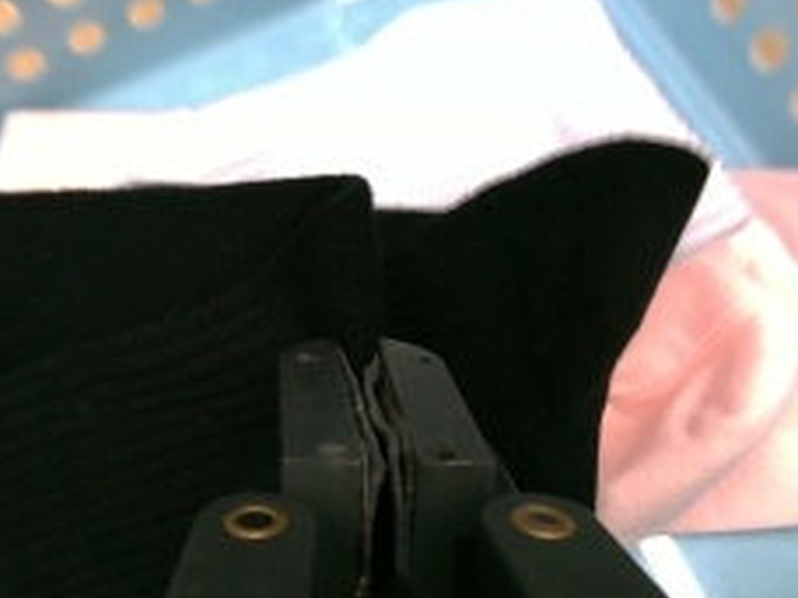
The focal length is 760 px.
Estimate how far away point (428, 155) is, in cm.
15.5
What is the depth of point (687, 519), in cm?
15.5
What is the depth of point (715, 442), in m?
0.14
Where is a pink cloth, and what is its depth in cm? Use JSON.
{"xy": [778, 386], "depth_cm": 14.5}
